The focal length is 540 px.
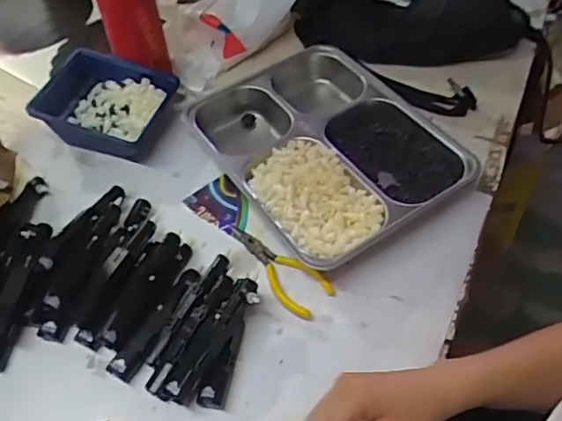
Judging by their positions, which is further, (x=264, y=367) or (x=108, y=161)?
(x=108, y=161)

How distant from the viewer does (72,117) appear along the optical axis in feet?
2.072

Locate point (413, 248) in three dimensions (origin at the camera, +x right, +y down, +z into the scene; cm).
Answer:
(12.9, 3.7, 52.9)

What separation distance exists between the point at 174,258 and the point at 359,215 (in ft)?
0.608

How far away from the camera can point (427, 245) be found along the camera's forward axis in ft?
1.751

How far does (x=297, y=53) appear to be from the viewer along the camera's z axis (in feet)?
2.264

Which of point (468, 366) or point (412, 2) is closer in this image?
point (468, 366)

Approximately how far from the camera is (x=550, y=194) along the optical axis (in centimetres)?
132.9

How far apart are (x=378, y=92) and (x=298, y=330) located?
0.940 feet

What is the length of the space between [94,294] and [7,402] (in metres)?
0.115

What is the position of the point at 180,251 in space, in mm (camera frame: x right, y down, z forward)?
(-98, 40, 529)

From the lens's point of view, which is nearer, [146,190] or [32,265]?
[32,265]

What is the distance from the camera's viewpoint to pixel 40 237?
53.7cm

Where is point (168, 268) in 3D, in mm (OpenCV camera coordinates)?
(-110, 56, 531)

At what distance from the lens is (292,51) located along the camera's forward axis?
69.5 cm

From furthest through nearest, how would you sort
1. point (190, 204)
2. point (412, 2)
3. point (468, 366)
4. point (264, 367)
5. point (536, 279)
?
point (536, 279) → point (412, 2) → point (190, 204) → point (264, 367) → point (468, 366)

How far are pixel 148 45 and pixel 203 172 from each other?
0.511ft

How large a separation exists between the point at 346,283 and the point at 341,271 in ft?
0.039

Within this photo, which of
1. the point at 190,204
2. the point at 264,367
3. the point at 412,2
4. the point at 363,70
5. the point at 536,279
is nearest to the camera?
the point at 264,367

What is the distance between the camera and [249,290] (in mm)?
481

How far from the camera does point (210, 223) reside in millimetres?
562

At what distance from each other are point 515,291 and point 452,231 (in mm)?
809

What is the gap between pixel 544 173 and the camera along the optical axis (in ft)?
4.252
